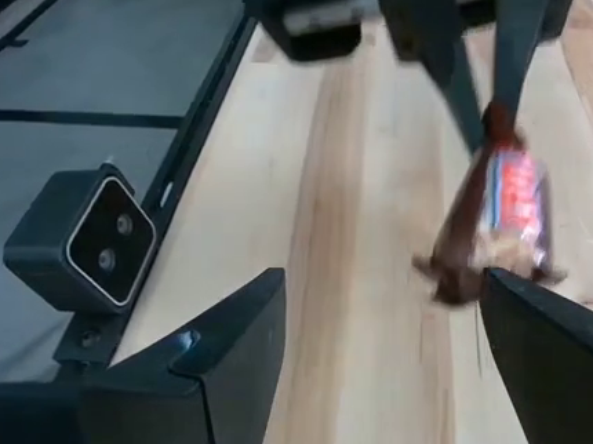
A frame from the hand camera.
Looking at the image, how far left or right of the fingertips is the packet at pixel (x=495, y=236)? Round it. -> right 3 cm
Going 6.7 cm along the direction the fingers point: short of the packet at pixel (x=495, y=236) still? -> no
